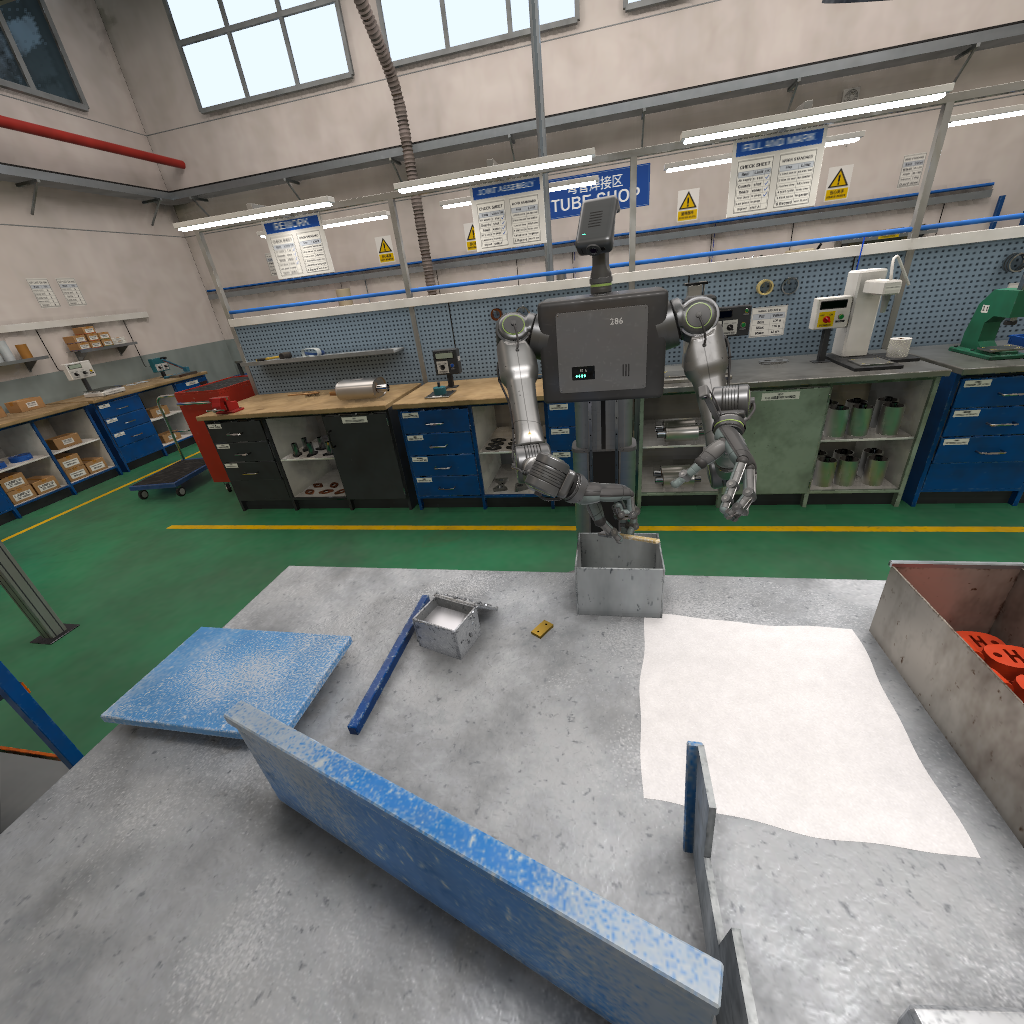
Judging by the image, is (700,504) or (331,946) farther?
(700,504)

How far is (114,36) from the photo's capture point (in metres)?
5.661

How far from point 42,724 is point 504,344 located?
5.980ft

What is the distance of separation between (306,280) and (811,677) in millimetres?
7819

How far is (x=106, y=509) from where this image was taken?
4.254m

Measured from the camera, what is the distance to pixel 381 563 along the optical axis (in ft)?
9.406

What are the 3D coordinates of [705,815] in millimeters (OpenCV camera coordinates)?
(236, 369, 541)

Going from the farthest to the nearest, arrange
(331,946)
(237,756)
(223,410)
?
(223,410) > (237,756) > (331,946)

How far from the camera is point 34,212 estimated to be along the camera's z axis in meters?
4.934

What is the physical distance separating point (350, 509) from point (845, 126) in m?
6.531

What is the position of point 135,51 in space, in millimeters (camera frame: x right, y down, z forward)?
(-4821, -5896, 5695)

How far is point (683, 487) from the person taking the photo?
3.092 meters

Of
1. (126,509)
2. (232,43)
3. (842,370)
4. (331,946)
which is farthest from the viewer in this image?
(232,43)

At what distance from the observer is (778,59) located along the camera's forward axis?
465.7 centimetres

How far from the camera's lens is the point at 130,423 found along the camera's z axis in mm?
5256

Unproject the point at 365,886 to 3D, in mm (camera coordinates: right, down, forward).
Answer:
(-210, 537, 637)

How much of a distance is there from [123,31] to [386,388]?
690.9cm

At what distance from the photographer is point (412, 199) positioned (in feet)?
18.253

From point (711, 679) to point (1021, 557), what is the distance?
259.1cm

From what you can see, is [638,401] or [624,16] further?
[624,16]

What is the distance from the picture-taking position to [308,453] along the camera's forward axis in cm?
357.6

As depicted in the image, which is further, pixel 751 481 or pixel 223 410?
pixel 223 410

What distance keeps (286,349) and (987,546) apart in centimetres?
494.1
